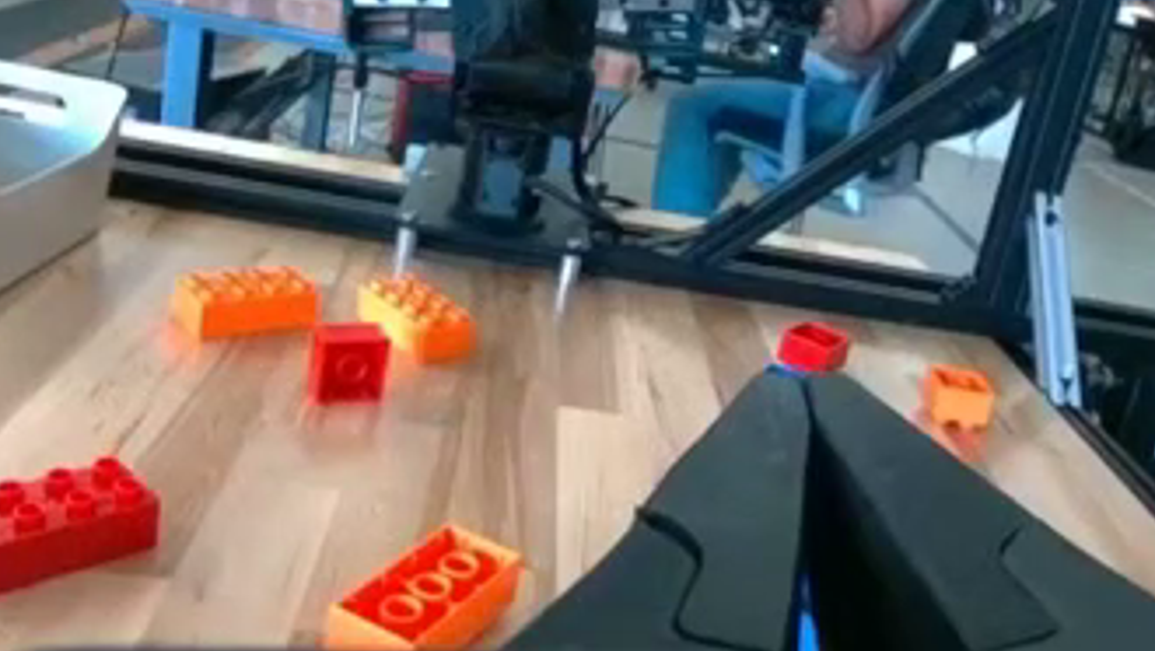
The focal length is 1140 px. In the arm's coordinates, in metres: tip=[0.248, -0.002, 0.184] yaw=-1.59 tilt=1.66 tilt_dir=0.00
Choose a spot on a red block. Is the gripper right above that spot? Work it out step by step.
Red block: pixel (12, 537)
Spot straight below the gripper: below the picture
Offset right in the picture ≈ -0.204 m
Offset up in the picture ≈ 0.221 m
Picture right, in the arm's axes = (cos(yaw), sin(yaw)) = (cos(-1.59), sin(-1.59)) = (-0.019, -1.000)
Picture up, in the arm's axes = (-sin(yaw), cos(yaw)) = (1.000, -0.019)
Move = offset right * picture right + offset up * picture up = -0.204 * (-0.019, -1.000) + 0.221 * (1.000, -0.019) = (0.225, 0.200) m
New position = tip + move = (0.248, -0.002) + (0.225, 0.200) = (0.473, 0.198) m
Distance to move = sqrt(0.225^2 + 0.200^2) = 0.301 m
Lined up (within 0.02 m)? 0.301 >= 0.02, so no
